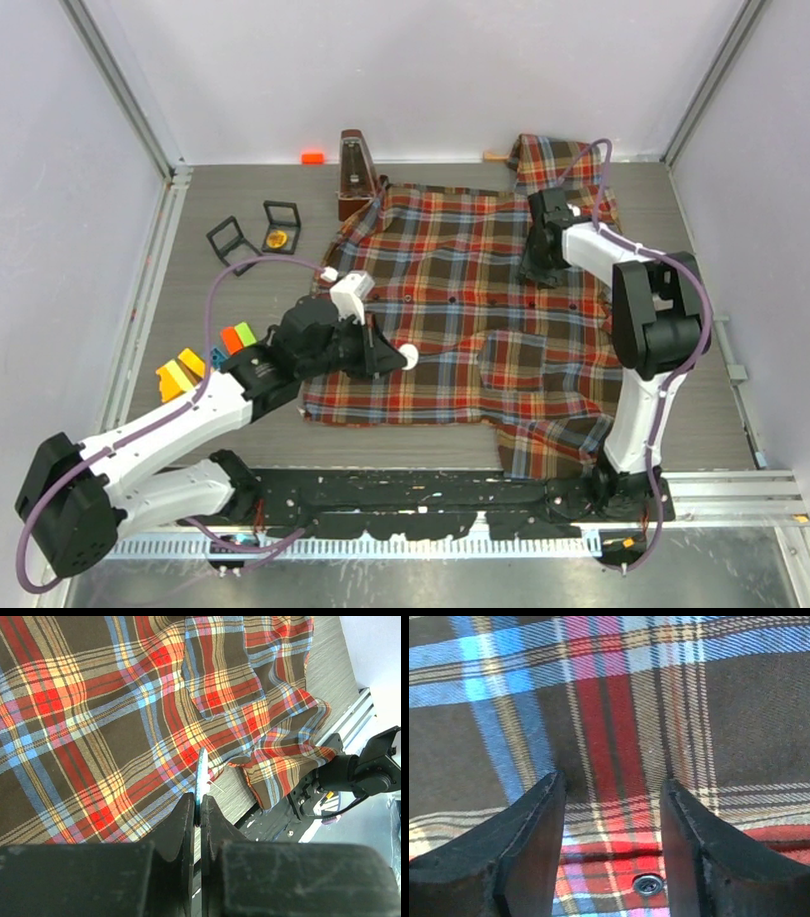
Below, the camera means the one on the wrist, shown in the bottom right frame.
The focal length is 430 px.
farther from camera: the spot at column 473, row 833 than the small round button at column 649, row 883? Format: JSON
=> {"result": false}
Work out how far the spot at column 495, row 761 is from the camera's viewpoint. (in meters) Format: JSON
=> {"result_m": 0.151}
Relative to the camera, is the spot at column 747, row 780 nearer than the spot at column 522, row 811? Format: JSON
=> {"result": false}
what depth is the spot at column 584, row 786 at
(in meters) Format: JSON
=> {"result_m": 0.152}
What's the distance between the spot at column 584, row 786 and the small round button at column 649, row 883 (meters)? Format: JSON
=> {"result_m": 0.051}
